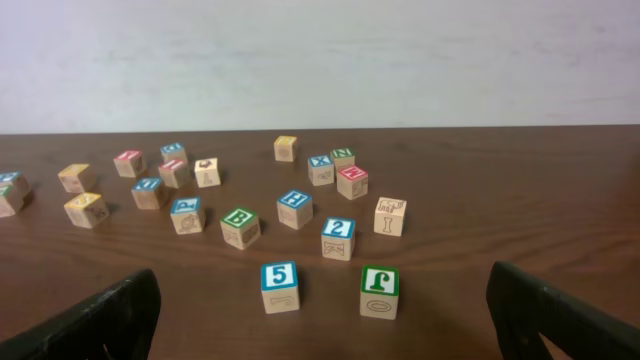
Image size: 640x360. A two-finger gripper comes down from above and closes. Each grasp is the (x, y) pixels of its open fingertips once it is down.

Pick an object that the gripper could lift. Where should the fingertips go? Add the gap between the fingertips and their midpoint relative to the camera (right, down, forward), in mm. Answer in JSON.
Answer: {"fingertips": [[191, 182], [228, 176]], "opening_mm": 52, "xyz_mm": [-152, 2, 462]}

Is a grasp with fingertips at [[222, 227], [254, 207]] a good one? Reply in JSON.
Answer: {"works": false, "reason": "slips"}

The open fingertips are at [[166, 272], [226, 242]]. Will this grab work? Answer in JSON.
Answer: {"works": false, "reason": "finger_hits_object"}

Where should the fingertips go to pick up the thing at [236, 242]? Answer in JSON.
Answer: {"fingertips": [[220, 228], [266, 241]]}

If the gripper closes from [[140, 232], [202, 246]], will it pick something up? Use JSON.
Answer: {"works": false, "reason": "misses"}

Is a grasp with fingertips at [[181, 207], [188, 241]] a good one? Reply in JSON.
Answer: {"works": true}

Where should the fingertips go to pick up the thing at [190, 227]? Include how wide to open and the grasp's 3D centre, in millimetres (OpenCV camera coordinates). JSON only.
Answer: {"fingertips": [[167, 224], [214, 218]], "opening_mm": 53, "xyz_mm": [-147, 52, 380]}

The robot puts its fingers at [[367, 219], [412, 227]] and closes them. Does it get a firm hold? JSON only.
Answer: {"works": true}

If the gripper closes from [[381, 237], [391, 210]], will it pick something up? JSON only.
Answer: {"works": true}

